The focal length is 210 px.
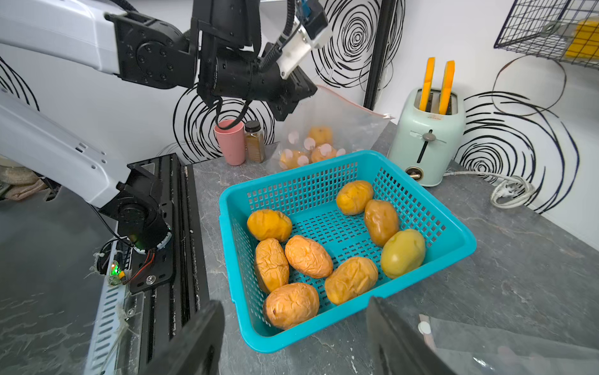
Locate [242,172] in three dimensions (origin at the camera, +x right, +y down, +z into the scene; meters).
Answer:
(-0.163, -0.041, 0.603)

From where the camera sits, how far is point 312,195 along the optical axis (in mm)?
473

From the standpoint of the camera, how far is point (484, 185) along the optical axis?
1.815 ft

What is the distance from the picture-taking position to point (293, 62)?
1.013ft

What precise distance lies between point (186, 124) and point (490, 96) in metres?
0.812

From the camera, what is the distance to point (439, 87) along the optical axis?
2.062 ft

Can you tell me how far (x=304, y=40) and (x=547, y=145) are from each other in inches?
21.81

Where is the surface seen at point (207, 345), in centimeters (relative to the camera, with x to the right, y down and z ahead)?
(-3.4, 5.4, 7.8)

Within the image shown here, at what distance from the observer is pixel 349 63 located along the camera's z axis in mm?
741

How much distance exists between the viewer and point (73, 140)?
11.56 inches

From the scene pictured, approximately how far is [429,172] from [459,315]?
0.277 meters

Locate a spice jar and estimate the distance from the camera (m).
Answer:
[254,141], 0.589 m

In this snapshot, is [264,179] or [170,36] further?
[264,179]

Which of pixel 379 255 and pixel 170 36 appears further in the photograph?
pixel 379 255

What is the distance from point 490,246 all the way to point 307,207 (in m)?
0.369

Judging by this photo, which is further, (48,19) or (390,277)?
(390,277)

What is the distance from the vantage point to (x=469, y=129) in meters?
0.585

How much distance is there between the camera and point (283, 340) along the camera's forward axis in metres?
0.228

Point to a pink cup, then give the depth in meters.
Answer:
(229,141), 0.562 meters
